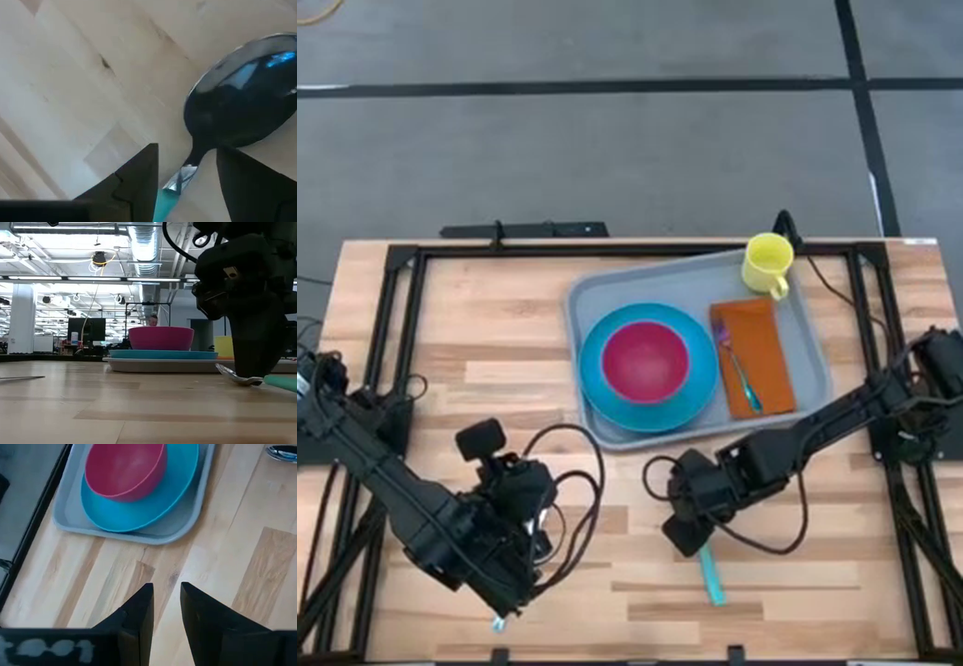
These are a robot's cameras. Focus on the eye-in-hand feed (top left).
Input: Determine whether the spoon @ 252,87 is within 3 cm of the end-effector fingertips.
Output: no
